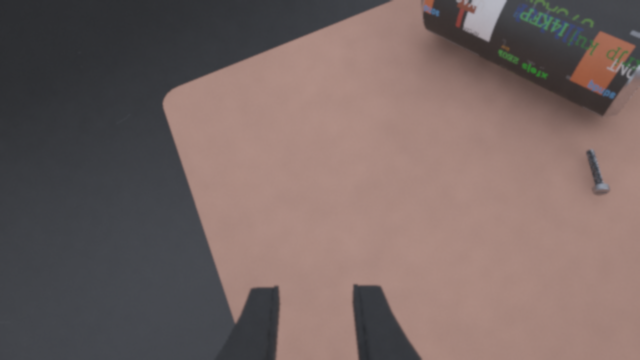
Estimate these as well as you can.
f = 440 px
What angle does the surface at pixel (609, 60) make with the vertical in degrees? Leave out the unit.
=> 28
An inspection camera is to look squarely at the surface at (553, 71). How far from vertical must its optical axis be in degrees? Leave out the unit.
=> 89
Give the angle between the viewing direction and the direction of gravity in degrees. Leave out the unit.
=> 31
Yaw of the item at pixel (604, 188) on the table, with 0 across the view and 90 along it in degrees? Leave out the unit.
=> 86
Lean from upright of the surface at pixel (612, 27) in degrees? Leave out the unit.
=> 52
